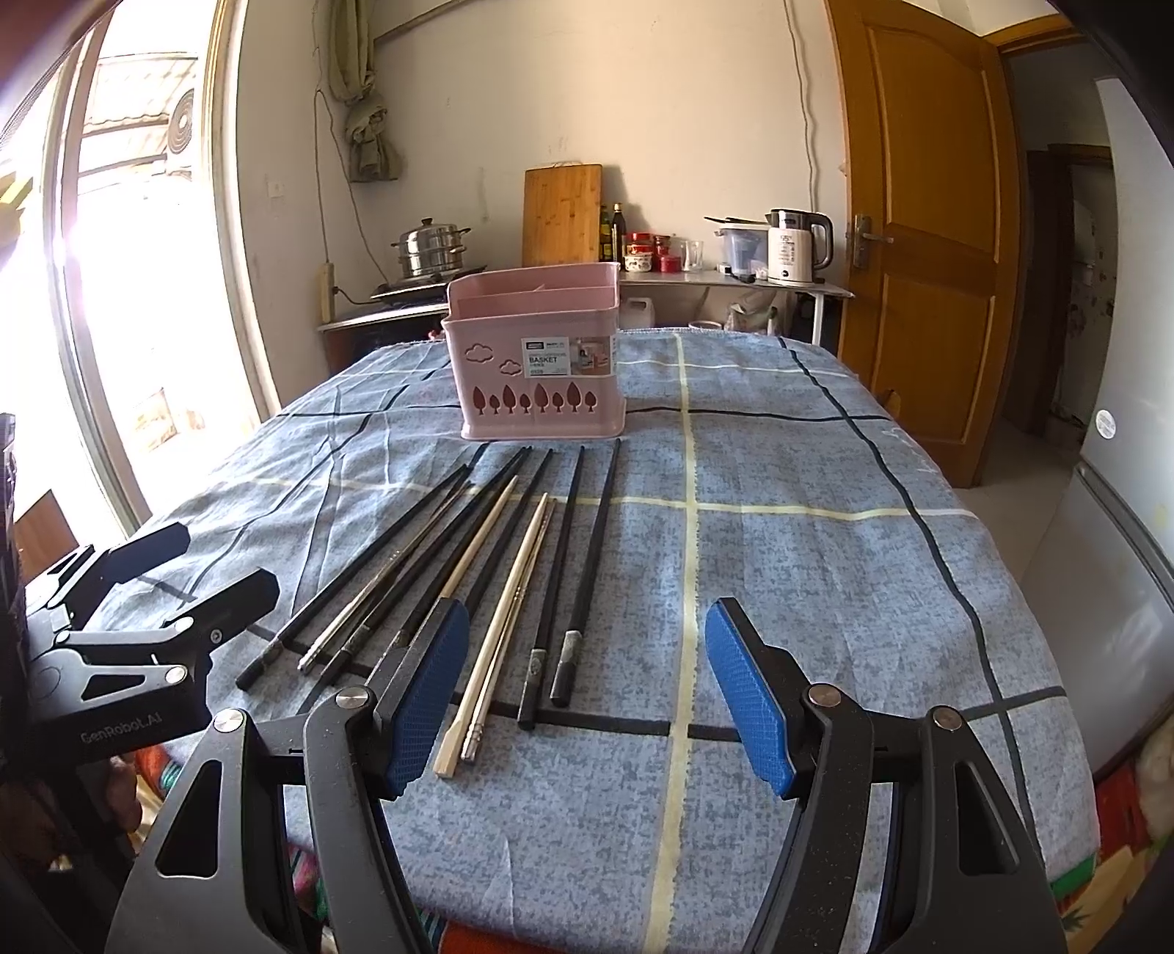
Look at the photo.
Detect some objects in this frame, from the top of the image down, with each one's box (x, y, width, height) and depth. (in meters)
1. wooden cutting board: [522, 164, 80, 103], 1.485 m
2. dark glass bottle: [611, 203, 16, 67], 1.486 m
3. electric kettle: [766, 208, 68, 75], 1.058 m
4. stainless steel pot: [398, 218, 73, 60], 1.372 m
5. clear plastic container: [716, 224, 53, 54], 1.293 m
6. red jar: [654, 254, 28, 19], 1.463 m
7. pink plastic basket: [442, 263, 183, 177], 0.350 m
8. black chopstick: [550, 439, 71, 269], 0.178 m
9. black chopstick: [517, 446, 69, 285], 0.177 m
10. black chopstick: [298, 447, 233, 267], 0.223 m
11. black chopstick: [236, 464, 234, 227], 0.175 m
12. wooden chopstick: [434, 494, 116, 285], 0.150 m
13. wooden chopstick: [461, 506, 92, 256], 0.157 m

